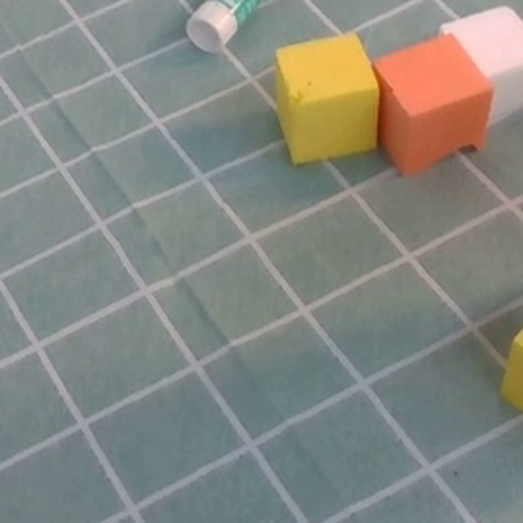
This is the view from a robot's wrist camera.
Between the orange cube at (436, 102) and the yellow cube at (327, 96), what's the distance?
About 4.1 centimetres

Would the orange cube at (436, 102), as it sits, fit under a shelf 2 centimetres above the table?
No

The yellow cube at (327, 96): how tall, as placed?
About 3.6 centimetres

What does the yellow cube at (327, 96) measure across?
About 3.9 centimetres

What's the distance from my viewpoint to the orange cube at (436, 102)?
About 45.3 centimetres

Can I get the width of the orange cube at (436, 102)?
About 4.3 centimetres

